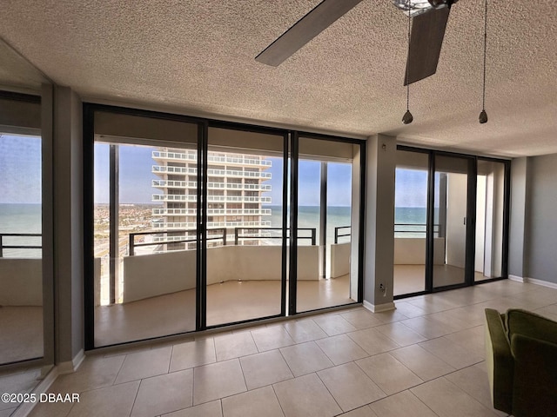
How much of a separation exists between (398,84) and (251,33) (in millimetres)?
1230

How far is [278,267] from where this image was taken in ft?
14.5

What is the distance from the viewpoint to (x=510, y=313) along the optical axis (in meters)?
1.80

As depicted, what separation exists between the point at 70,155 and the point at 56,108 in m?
0.41

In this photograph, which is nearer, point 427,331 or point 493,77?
point 493,77

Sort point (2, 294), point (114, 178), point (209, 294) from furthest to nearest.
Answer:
1. point (209, 294)
2. point (114, 178)
3. point (2, 294)

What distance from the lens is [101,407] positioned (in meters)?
1.70

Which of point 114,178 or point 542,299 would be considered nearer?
point 114,178

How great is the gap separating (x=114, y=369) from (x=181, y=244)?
1268 millimetres

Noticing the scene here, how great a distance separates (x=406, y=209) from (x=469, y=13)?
3.85 metres

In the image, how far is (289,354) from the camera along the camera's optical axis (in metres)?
2.32

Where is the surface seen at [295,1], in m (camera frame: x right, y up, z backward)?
(0.08, 0.98, -1.12)

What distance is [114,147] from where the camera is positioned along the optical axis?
8.04 feet

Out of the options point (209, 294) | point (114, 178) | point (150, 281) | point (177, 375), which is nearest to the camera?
point (177, 375)

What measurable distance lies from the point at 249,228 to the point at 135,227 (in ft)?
7.08

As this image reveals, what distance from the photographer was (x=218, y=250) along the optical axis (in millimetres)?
4309

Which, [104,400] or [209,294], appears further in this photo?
[209,294]

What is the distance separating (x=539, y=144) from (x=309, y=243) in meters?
3.89

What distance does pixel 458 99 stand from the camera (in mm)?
2113

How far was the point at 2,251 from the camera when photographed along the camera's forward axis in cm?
161

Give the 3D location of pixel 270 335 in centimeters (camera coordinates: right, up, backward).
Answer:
(-9, -144, -267)

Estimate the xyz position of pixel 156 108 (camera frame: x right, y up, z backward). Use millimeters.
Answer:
(-1257, 1033, -2434)

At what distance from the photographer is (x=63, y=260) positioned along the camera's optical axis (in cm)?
203
